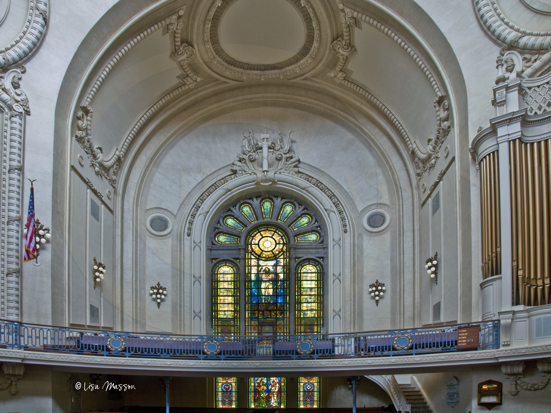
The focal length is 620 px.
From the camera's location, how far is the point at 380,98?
2225 cm

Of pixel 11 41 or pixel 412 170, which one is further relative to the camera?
pixel 412 170

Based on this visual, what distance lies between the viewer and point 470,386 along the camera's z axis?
15325 mm

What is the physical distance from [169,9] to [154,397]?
12.7 metres

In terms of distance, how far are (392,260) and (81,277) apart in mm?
10613

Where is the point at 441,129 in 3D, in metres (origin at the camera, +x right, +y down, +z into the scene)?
(4.93, -2.28, 18.47)

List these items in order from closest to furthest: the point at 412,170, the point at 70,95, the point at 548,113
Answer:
the point at 548,113, the point at 70,95, the point at 412,170

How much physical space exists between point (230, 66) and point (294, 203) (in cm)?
581

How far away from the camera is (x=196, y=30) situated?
69.1ft

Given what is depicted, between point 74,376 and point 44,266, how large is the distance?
324 cm

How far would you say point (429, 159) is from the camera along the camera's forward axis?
20.1m

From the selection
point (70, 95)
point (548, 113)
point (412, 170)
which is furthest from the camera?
point (412, 170)

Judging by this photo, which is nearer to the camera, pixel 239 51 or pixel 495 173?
pixel 495 173

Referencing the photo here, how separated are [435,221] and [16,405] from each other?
1284cm

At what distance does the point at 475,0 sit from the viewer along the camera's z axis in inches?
673

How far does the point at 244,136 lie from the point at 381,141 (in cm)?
528

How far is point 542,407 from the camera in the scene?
45.2 feet

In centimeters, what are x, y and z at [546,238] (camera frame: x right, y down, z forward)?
(601, 70, 1383)

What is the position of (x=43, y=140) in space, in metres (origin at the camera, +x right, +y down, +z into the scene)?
(-6.19, -1.78, 16.60)

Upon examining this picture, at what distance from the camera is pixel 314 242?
942 inches

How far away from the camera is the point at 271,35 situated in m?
21.8

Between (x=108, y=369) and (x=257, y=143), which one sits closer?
(x=108, y=369)

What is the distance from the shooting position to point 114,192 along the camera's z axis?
2194 cm
